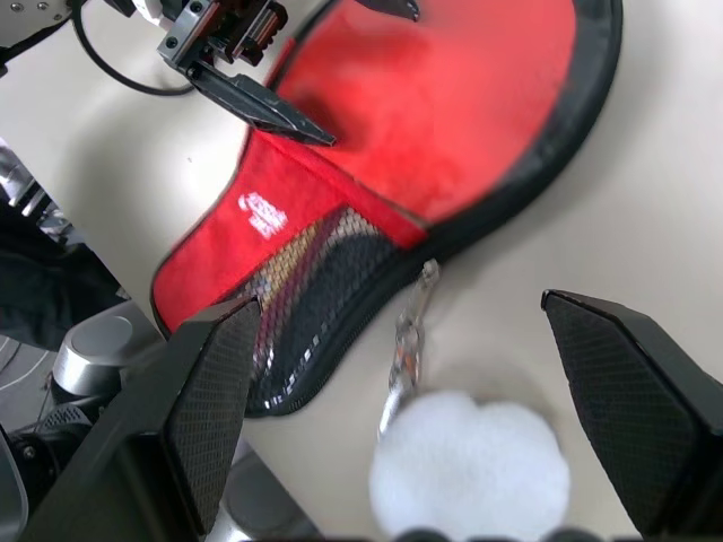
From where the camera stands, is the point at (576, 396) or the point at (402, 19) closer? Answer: I'd say the point at (576, 396).
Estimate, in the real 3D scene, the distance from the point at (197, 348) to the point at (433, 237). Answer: Roughly 14.5 centimetres.
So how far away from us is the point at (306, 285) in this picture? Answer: Estimated at 21.6 centimetres.
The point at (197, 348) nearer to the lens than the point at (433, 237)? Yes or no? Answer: Yes
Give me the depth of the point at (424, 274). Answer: Maybe 20.7 centimetres.
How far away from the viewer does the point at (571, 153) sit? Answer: That's 19.5 centimetres.
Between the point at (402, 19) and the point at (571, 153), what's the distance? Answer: ~10.7 centimetres
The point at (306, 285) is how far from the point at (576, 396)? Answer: Close to 14.2 centimetres.
